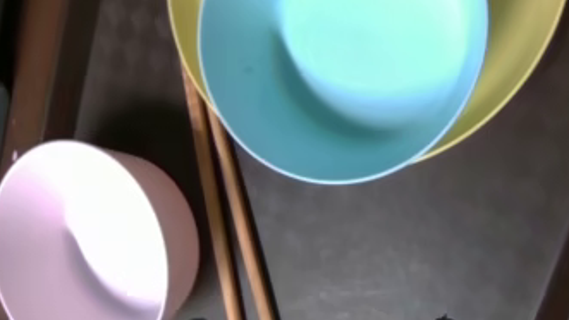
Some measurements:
camera-to-point column 244, row 11 distance (centimeters): 26
point column 251, row 195 depth estimate (centimeters): 29
straight-line distance point column 251, row 195 to point column 244, row 11 (centimeters): 9
closest between point column 93, row 6 and point column 456, row 33: point column 456, row 33
nearest pick (point column 542, row 45, point column 231, row 229): point column 542, row 45
point column 59, row 135 depth estimate (centimeters): 35
